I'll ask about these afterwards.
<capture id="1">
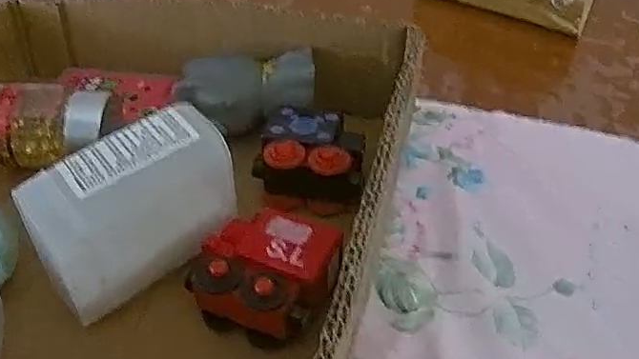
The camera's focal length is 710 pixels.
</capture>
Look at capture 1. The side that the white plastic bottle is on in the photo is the left.
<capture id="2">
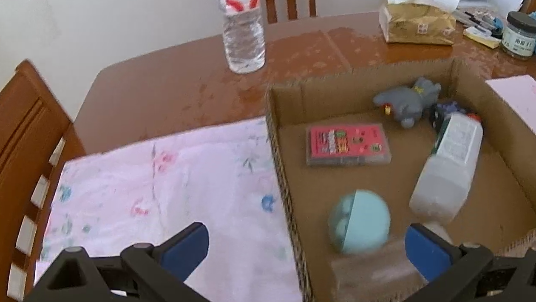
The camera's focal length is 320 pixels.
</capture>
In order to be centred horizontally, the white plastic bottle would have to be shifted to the left.
